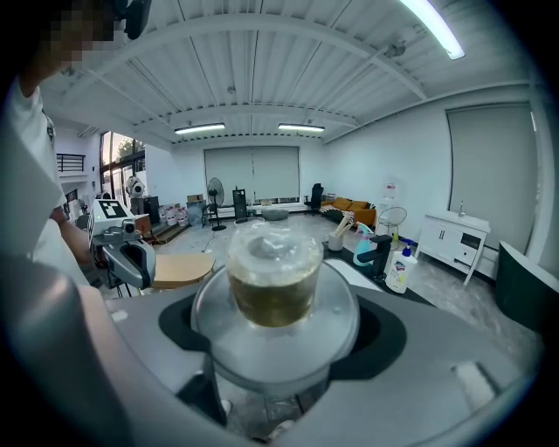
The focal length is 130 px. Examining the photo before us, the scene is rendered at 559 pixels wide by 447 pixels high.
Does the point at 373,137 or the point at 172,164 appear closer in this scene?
the point at 373,137

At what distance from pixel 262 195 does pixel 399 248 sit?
4.504m

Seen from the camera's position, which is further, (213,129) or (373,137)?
(213,129)

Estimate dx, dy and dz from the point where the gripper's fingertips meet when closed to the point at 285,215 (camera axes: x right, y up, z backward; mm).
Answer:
(169, 232, -4198)

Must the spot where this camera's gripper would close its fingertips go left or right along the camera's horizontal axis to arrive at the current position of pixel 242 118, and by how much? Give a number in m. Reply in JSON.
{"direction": "left", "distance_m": 0.979}

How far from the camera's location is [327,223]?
12.357ft

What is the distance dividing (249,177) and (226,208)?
1429 mm

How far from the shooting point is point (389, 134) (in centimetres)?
216.2

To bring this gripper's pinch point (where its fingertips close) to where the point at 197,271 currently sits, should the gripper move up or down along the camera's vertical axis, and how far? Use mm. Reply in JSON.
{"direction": "down", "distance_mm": 409}

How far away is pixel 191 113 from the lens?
206.8 centimetres

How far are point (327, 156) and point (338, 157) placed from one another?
755 mm

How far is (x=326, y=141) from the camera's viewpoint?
14.646 feet

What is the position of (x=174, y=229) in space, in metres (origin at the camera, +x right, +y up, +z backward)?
(-3.193, -0.258, -3.355)

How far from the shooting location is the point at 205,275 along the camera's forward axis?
101.9 cm

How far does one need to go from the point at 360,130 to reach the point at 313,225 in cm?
305.2

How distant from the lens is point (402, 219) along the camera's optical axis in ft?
7.291

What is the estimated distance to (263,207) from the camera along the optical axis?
4835mm

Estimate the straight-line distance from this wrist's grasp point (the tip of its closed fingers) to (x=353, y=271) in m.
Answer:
0.595

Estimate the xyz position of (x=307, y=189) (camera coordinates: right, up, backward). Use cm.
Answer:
(107.8, 127.6, -517.7)

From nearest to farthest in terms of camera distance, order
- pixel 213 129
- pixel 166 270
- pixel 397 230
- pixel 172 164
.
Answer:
1. pixel 166 270
2. pixel 397 230
3. pixel 213 129
4. pixel 172 164

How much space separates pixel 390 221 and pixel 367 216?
2.068 feet

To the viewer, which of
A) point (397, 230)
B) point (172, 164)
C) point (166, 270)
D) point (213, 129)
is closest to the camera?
point (166, 270)

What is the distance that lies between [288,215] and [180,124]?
14.210ft

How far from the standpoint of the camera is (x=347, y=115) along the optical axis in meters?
2.659

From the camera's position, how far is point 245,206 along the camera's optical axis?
13.769 ft

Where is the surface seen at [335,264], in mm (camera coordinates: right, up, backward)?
(287, -225, -634)

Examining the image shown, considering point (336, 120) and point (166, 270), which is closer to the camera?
point (166, 270)
